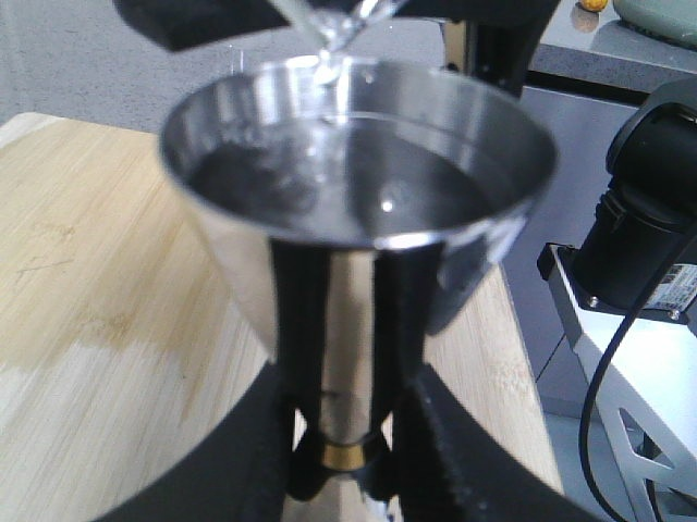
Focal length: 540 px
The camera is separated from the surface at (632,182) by 402 mm.
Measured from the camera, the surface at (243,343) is 209 mm away.
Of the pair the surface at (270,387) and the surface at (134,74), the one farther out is the surface at (134,74).
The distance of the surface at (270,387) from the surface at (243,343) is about 118 mm.
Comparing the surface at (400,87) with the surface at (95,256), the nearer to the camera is the surface at (400,87).
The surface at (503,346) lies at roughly 231 mm from the camera.
